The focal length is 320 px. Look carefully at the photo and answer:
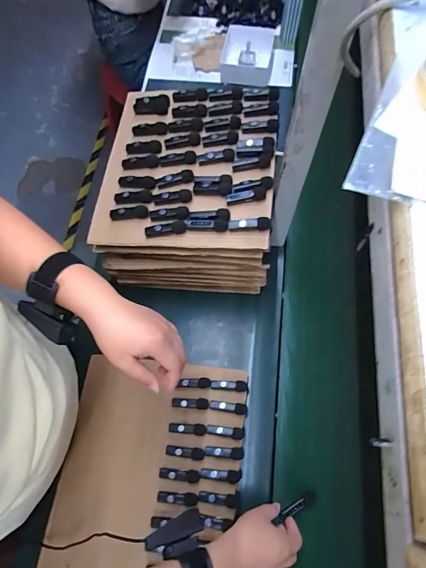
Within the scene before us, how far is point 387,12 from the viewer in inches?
11.14

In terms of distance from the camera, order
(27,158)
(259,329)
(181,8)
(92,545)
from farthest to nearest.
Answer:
(27,158) → (181,8) → (259,329) → (92,545)

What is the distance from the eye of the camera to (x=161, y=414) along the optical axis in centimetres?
54.0

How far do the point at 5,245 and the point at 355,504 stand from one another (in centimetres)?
60.5

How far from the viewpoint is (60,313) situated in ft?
1.29

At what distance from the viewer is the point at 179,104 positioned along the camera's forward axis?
0.66 metres

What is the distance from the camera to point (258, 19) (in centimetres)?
101.2

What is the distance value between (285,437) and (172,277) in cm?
36.8

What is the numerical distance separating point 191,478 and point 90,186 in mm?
1613

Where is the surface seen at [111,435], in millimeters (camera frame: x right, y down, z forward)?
(-171, 262, 521)

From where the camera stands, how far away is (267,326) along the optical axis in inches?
24.51

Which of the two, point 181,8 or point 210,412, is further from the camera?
point 181,8

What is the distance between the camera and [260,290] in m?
0.65

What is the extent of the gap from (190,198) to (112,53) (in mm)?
1002

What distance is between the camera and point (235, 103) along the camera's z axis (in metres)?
0.64

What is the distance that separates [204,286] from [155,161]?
0.788 ft

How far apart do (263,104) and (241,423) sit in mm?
569

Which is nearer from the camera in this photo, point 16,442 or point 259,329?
point 16,442

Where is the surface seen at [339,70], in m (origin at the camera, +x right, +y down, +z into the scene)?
(0.140, -0.226, 0.379)

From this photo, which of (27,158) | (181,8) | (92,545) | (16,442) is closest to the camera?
(16,442)

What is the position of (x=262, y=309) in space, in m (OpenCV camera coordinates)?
(0.102, 0.060, 0.642)

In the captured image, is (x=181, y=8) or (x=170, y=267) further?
(x=181, y=8)

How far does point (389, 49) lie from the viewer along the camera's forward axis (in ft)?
0.89
